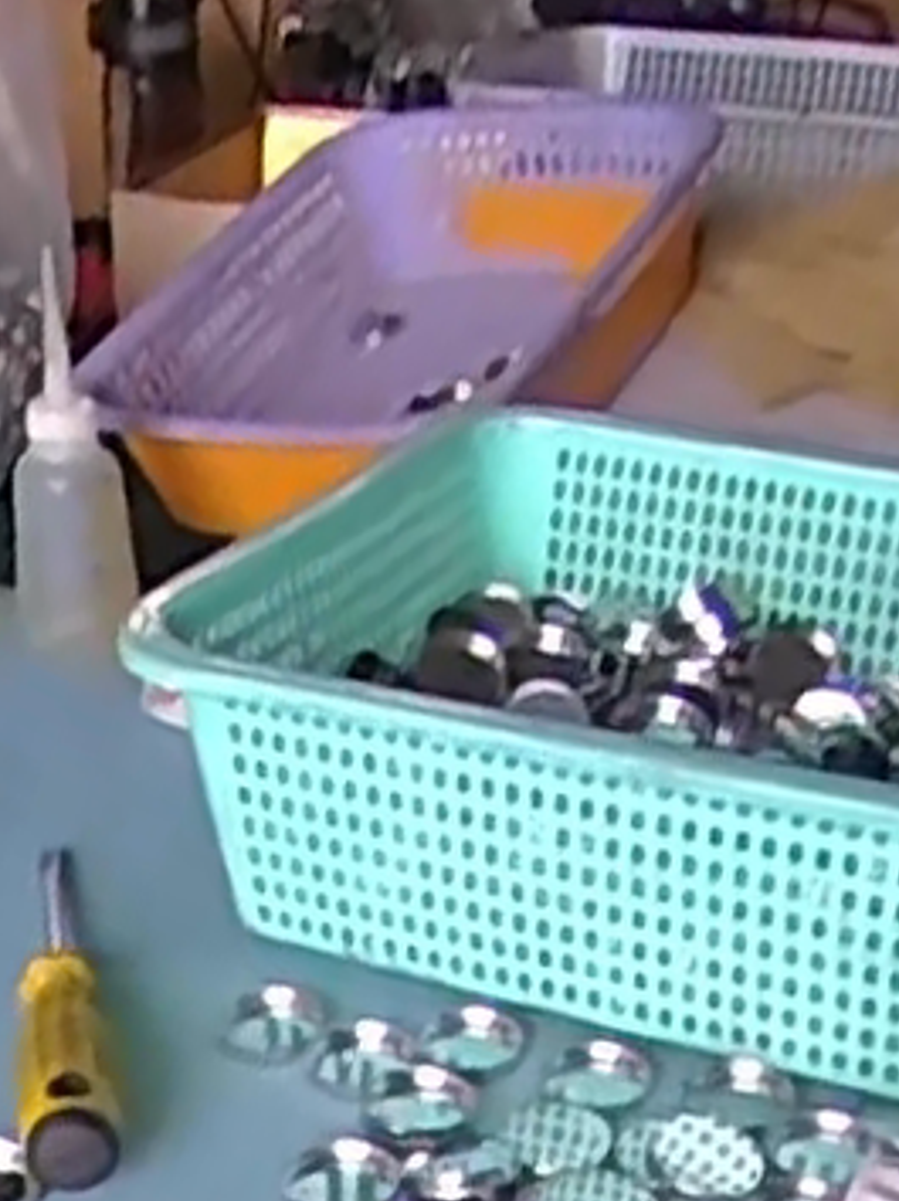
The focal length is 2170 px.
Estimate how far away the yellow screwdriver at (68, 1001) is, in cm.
68.0
